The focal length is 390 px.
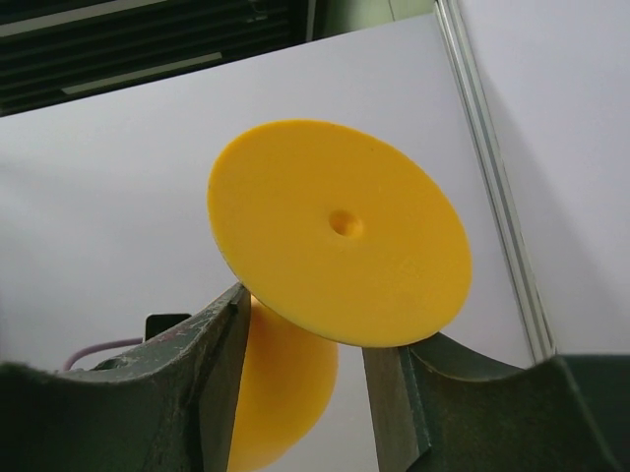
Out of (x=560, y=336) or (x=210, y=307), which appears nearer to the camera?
(x=210, y=307)

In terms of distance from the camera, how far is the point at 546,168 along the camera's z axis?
0.61 m

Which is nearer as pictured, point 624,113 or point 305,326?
point 305,326

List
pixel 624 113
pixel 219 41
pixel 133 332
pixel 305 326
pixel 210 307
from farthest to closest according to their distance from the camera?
pixel 219 41 → pixel 133 332 → pixel 624 113 → pixel 210 307 → pixel 305 326

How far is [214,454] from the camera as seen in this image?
0.304ft

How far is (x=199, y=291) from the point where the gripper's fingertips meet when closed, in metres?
0.60

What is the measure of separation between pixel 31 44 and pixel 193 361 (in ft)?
7.26

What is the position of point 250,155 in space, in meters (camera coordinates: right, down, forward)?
(-0.018, -0.023, 0.109)

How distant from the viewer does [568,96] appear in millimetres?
523

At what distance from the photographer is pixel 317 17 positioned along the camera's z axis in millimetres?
2041

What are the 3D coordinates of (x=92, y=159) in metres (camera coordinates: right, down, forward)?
(-0.413, -0.147, 0.709)

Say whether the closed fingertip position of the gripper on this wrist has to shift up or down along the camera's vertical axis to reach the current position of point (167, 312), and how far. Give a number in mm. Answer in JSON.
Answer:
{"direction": "down", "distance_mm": 114}

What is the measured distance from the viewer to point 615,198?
49.8cm

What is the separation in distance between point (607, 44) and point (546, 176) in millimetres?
215

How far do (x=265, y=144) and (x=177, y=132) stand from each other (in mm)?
669

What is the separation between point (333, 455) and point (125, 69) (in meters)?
2.11

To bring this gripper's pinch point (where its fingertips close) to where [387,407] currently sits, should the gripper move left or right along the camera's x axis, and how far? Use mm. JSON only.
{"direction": "right", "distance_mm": 22}

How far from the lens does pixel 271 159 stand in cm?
10.9

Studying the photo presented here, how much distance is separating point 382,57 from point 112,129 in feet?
1.72

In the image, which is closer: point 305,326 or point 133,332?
point 305,326

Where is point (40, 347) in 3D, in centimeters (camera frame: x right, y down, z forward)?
(-50.9, 20.2, 70.7)

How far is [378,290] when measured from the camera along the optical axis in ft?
0.31

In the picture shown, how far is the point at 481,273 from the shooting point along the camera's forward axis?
75.4 cm

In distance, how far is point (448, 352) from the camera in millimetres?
83

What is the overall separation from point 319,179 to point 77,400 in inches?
3.18

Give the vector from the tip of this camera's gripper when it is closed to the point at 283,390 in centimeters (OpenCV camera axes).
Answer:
(-0.8, 3.4, -1.1)

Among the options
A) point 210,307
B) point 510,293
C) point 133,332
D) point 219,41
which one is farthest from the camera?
point 219,41
